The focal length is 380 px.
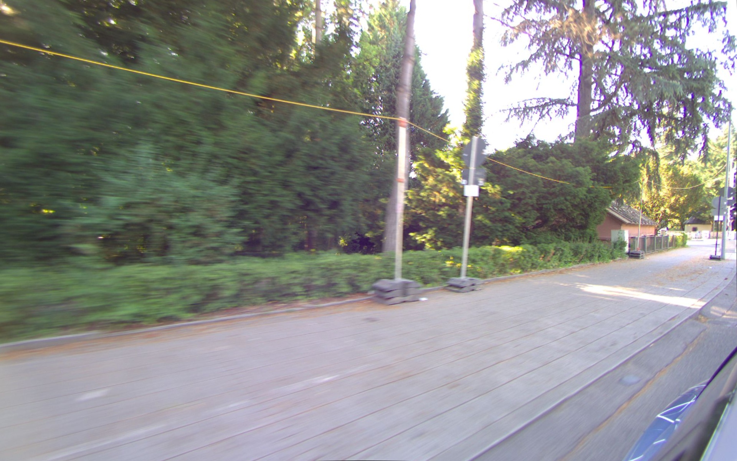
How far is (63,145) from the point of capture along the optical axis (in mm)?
5158

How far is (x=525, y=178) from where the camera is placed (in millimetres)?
11006

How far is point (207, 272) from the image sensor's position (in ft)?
16.1

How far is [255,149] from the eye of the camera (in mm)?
6466

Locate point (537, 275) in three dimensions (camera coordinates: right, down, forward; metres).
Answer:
(4.43, 1.20, 9.67)

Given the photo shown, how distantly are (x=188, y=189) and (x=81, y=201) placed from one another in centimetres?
142

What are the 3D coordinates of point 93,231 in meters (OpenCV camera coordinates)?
(-3.75, 0.06, 5.29)

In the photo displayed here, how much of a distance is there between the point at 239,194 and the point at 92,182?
2.11 metres

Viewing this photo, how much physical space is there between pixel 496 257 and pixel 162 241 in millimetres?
7433

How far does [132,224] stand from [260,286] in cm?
206

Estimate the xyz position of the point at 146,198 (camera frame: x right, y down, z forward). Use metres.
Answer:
(-3.00, -0.37, 5.27)

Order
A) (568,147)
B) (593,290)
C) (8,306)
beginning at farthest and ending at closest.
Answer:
(568,147) > (593,290) > (8,306)

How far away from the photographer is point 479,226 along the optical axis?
11.9 metres

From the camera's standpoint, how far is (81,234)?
504cm

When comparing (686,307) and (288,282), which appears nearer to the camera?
(288,282)

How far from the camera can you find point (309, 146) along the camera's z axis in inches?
329

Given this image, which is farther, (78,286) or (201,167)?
(201,167)

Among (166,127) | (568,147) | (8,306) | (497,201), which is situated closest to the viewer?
(8,306)

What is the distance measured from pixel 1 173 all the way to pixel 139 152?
1.75m

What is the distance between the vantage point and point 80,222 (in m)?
4.92

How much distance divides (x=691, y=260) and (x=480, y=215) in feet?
35.7

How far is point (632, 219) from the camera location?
2004 cm

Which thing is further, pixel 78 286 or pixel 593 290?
pixel 593 290
